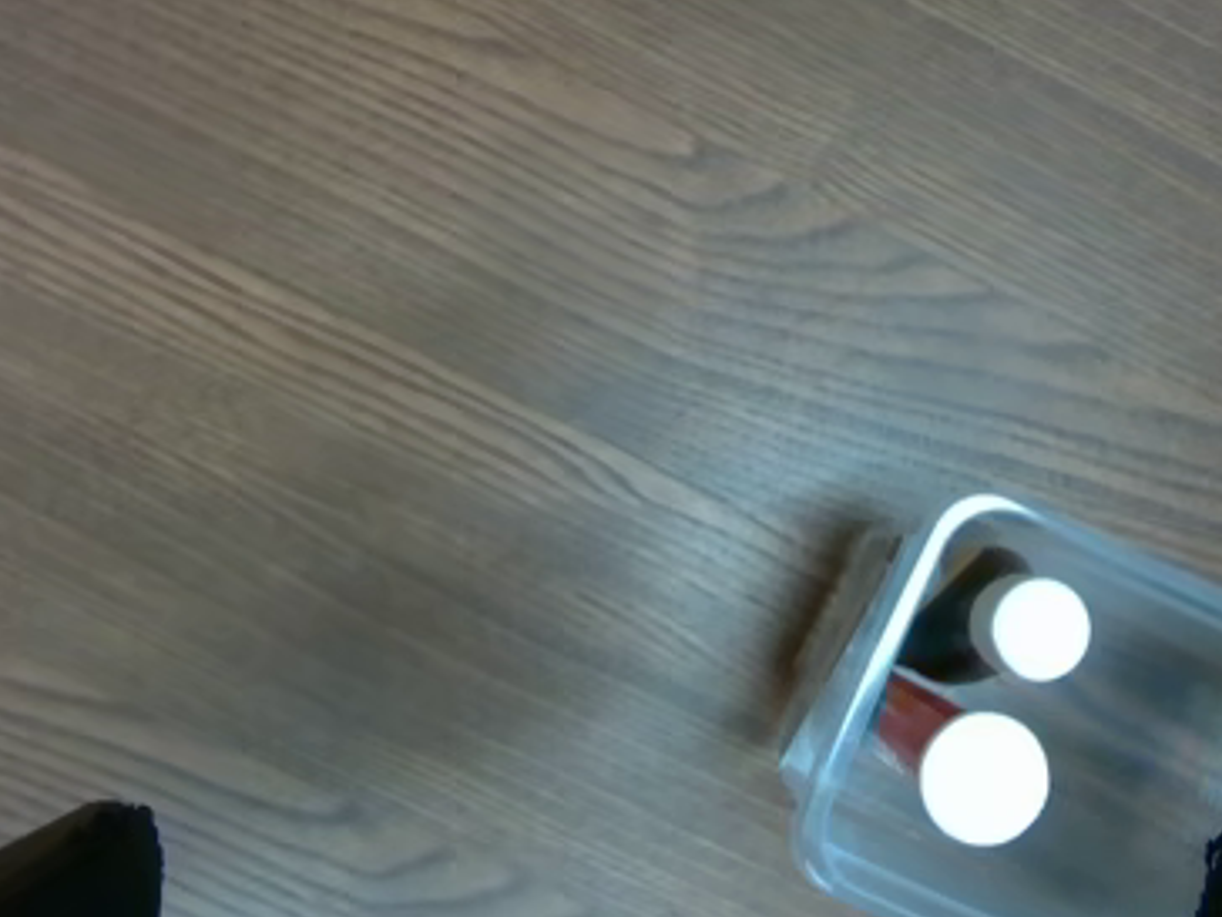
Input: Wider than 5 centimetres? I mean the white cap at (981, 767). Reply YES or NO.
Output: NO
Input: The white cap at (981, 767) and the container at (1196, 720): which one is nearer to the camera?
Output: the white cap
